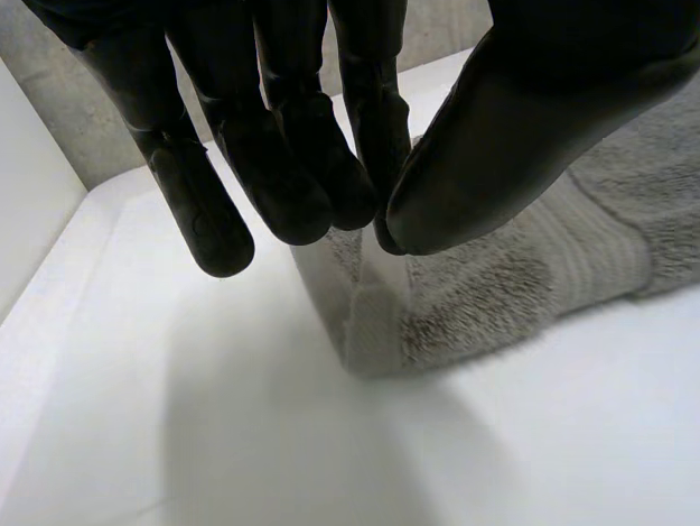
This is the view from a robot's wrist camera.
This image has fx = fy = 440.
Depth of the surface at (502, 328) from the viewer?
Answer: roughly 6.4 inches
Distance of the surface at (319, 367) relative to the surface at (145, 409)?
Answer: roughly 3.3 inches
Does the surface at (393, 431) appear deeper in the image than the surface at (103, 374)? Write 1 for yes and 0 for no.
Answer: 0
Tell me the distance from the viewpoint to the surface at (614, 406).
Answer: roughly 5.3 inches
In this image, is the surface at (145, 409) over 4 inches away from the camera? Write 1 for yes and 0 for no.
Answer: 1
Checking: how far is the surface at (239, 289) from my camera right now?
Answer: roughly 9.9 inches
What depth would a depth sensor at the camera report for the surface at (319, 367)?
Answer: roughly 7.3 inches
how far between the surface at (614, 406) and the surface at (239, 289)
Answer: roughly 7.5 inches
